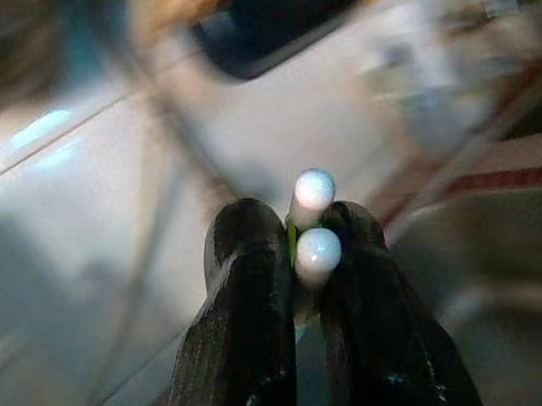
Operator: Report the point-to-point distance between pixel (x=416, y=349) and pixel (x=466, y=373). In cm, please.
Robot: About 0.7 centimetres.
Operator: Pixel (x=146, y=281) nearer to the lens than pixel (x=416, y=349)? Answer yes or no.
Robot: No.
Operator: Verify: pixel (x=466, y=373) has smaller depth from the camera than pixel (x=158, y=379). Answer yes or no.
Robot: Yes.
Operator: What's the distance to pixel (x=260, y=266) from the camera position (cm)?
Robot: About 7.4 centimetres.
Operator: How far does pixel (x=13, y=384) lie from the point of view of this shot (cm)?
Robot: About 25.7 centimetres.
Operator: Depth estimate for pixel (x=226, y=256), please. In cm, please.
Robot: About 7.9 centimetres.
Operator: Any idea how far pixel (x=13, y=384) is from pixel (x=158, y=379) (cm)?
Robot: About 22.9 centimetres.
